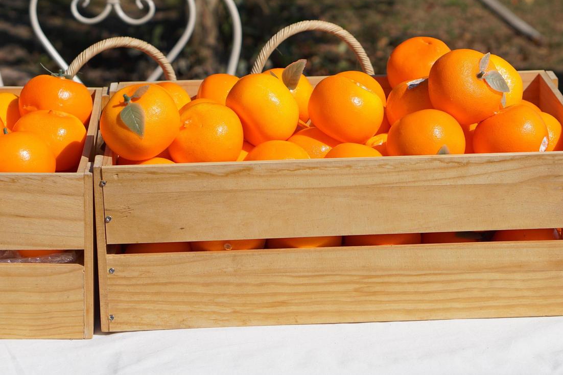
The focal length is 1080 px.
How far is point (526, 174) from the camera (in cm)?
104.3
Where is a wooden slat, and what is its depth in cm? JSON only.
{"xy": [352, 197], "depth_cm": 104.2}
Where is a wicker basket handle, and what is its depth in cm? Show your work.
Position in the image: (312, 26)
Edge pixels: (265, 43), (360, 43)
Size in the image = 360 − 265 = 95 px
Physical size ≈ 11.1 cm
Distance = focal length × physical size ÷ size in the image = 1080 × 11.1 ÷ 95 = 126.2 cm
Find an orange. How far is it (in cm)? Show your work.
Position in the image: (425, 134)
Edge pixels: (388, 137), (462, 132)
Size in the image = √((462 − 388)² + (137 − 132)²) = 74 px
Physical size ≈ 7.4 cm
Distance = focal length × physical size ÷ size in the image = 1080 × 7.4 ÷ 74 = 108.0 cm
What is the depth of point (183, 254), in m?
1.051
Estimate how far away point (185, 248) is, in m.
1.079
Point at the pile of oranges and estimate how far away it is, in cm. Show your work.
Position in the image: (336, 123)
Edge pixels: (104, 138), (550, 116)
Size in the image = √((550 − 104)² + (138 − 116)²) = 447 px
Physical size ≈ 45.9 cm
Distance = focal length × physical size ÷ size in the image = 1080 × 45.9 ÷ 447 = 110.9 cm
